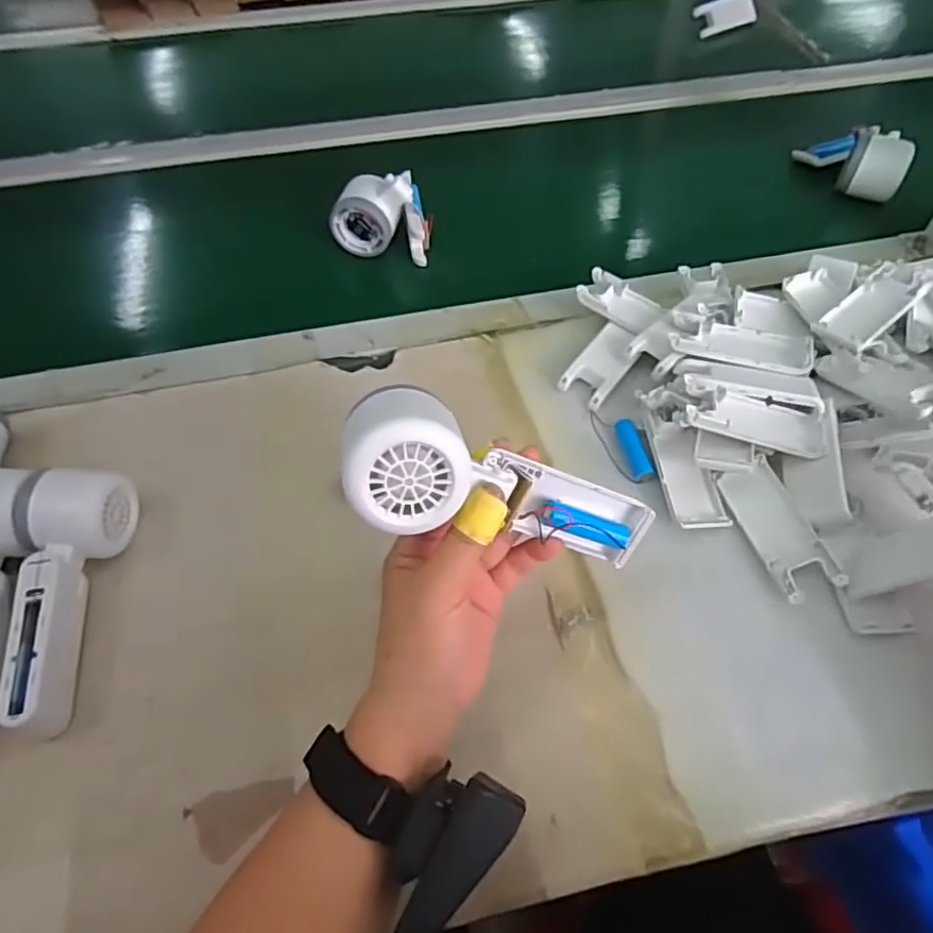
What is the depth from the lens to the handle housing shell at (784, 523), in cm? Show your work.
Opposite edges: (758, 456), (843, 586)
Real size parallel to the image plane ≈ 10.7 cm
Apparent size = √((843 - 758)² + (586 - 456)²) = 155 px
Focal length ≈ 650 px
Distance = focal length × real size / apparent size = 650 × 10.7 / 155 = 44.9 cm
